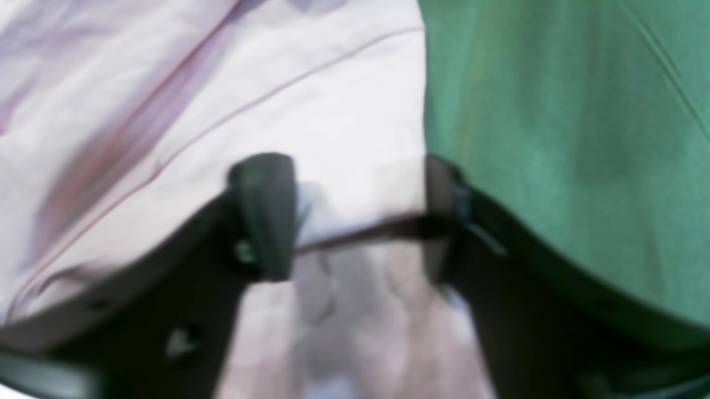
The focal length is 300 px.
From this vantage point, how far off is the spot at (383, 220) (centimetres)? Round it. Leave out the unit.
10
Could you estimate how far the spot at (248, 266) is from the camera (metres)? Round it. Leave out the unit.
0.09
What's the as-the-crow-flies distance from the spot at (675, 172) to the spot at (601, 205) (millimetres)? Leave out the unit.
31
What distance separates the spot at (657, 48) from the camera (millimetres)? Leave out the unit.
124
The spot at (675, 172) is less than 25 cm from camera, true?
Yep.
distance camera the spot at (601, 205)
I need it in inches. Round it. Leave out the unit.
4
